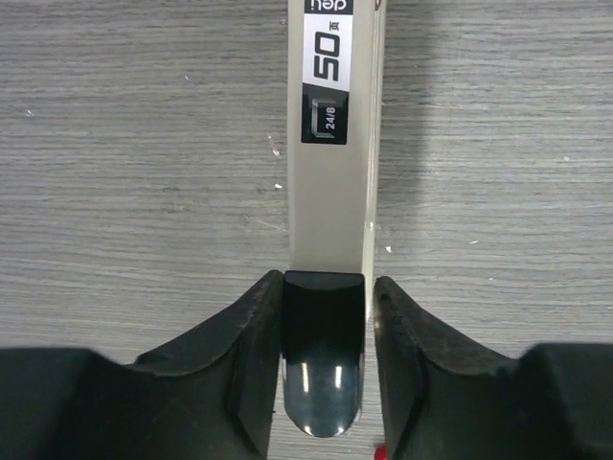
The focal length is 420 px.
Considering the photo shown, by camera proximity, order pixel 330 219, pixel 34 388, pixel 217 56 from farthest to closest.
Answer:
pixel 217 56
pixel 330 219
pixel 34 388

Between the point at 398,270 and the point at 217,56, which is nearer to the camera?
the point at 217,56

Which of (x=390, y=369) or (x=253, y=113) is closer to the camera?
(x=390, y=369)

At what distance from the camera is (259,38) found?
148 mm

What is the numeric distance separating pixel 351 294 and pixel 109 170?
4.88 inches

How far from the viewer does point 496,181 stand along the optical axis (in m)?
0.160

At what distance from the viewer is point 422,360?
68 millimetres

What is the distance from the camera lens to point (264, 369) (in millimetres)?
97

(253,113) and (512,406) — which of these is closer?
(512,406)

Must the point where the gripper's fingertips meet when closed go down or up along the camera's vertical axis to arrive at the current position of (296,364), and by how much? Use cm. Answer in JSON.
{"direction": "down", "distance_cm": 2.4}

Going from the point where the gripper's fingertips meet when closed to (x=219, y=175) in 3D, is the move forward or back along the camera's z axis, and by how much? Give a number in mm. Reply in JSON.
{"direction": "forward", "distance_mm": 28}

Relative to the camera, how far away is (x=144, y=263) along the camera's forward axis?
0.678 feet

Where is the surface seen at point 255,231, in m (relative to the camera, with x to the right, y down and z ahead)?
(-0.023, 0.001, 0.188)

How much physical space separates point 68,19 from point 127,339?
0.160 meters

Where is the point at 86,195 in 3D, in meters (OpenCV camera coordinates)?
(-0.098, -0.015, 0.192)

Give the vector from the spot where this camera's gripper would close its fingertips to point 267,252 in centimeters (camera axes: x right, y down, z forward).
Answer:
(-2.5, -0.8, 4.4)

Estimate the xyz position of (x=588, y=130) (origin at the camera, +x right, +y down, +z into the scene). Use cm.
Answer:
(10.4, -3.7, 14.5)

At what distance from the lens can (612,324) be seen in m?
0.186

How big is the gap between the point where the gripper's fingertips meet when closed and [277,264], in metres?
0.051

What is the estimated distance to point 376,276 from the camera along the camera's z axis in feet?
0.626

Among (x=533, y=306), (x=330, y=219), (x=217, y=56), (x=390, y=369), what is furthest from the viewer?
(x=533, y=306)

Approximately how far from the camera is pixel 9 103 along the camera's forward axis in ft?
0.572

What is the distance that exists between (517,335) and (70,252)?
0.224m

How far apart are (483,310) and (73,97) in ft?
0.657

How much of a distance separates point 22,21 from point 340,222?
5.52 inches

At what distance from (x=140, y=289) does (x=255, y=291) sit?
11.9 centimetres

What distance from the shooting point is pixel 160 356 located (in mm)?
74
